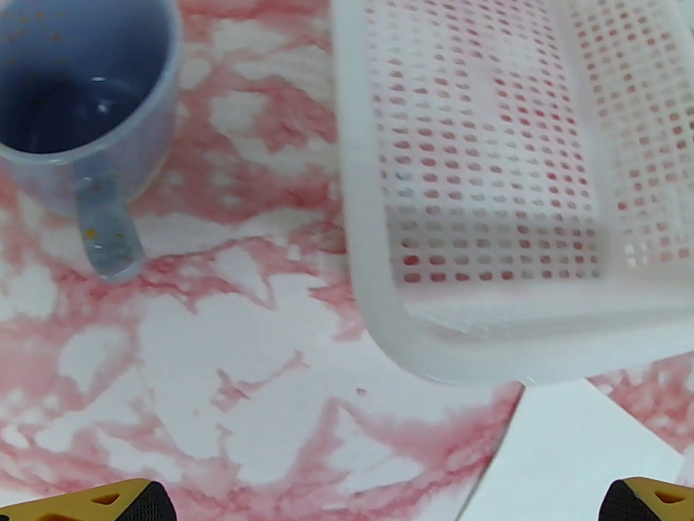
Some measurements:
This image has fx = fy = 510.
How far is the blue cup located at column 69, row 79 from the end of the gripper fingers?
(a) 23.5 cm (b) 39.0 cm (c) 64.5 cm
(a)
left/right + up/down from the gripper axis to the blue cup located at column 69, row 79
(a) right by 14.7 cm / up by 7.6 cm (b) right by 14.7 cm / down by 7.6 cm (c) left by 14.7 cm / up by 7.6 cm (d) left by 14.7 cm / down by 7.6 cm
(c)
